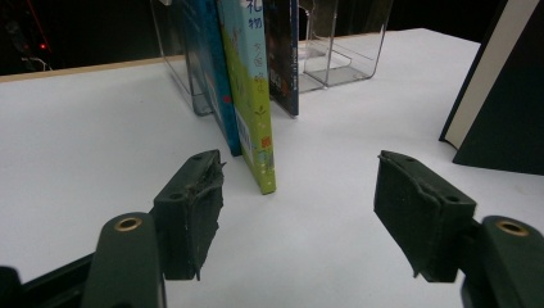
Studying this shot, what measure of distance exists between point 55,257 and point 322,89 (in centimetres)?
36.3

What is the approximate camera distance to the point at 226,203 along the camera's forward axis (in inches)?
9.15

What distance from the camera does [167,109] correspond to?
13.95 inches

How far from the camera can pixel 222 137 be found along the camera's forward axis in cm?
30.7

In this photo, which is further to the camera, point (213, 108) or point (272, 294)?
point (213, 108)

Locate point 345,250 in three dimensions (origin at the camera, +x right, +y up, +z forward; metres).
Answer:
(0.052, -0.068, 0.195)

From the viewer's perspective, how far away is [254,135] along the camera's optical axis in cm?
20.0

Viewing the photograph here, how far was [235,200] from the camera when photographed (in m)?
0.24

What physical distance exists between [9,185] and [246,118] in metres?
0.20

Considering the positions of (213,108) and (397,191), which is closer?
(397,191)

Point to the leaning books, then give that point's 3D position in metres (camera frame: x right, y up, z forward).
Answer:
[249,96], at (-0.015, 0.038, 0.186)

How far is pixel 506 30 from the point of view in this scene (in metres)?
0.22

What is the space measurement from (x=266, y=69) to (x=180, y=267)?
0.13 metres

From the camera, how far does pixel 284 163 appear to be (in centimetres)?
27.7

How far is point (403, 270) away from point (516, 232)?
0.453 ft

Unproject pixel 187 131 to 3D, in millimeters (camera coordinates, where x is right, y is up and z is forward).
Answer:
(-95, 26, 316)

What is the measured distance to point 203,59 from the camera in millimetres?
252

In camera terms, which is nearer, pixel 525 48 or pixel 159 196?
pixel 159 196
